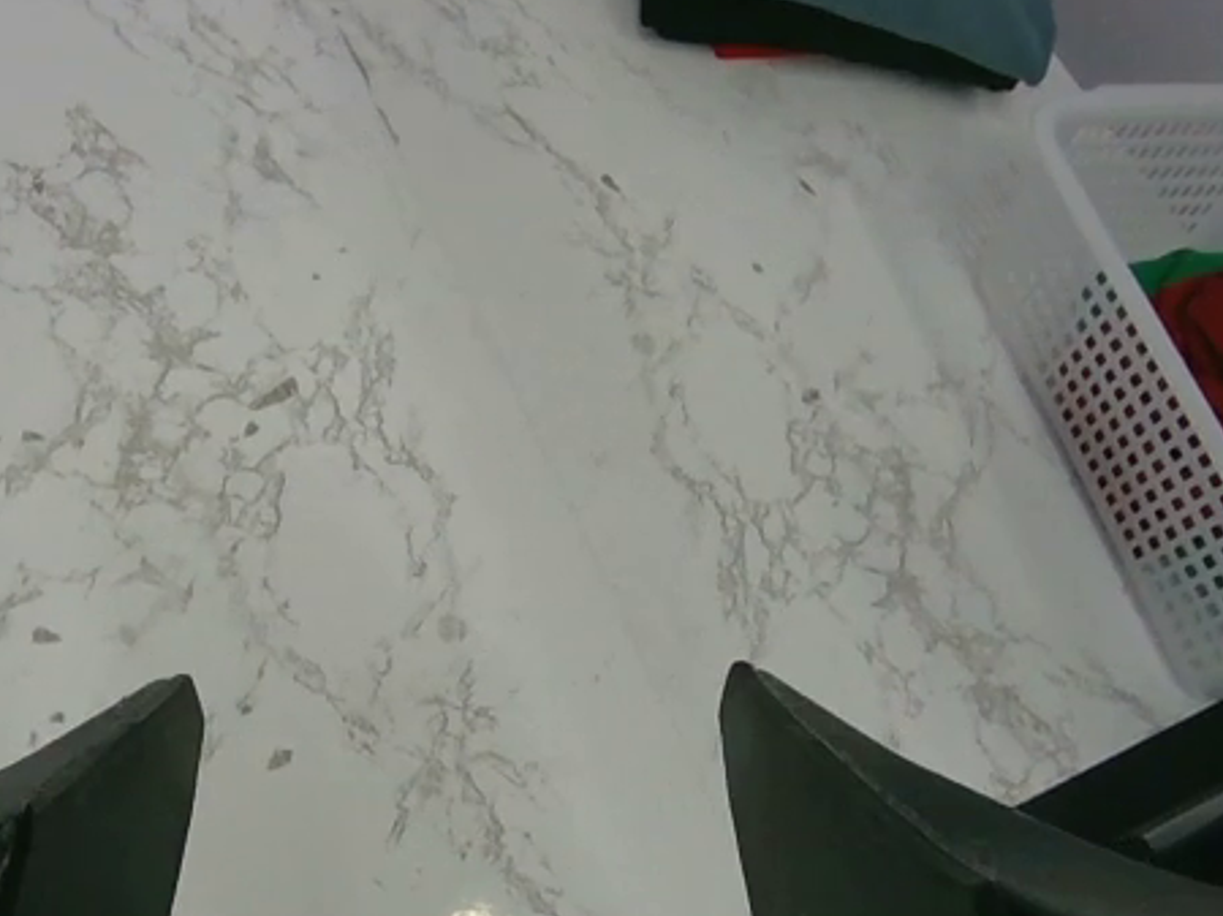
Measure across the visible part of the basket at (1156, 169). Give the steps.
Actual size ~ 28.9 cm
Edges: (1142, 88), (1142, 610)
Size in the image = 610 - 88 = 522 px
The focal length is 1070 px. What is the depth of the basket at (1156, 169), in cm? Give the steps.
Depth = focal length * actual size / size in the image = 1070 * 28.9 / 522 = 59.2 cm
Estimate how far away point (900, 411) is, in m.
0.578
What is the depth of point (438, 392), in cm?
50.9
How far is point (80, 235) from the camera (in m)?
0.495
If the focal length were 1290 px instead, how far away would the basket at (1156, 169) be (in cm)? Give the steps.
Depth = focal length * actual size / size in the image = 1290 * 28.9 / 522 = 71.4 cm
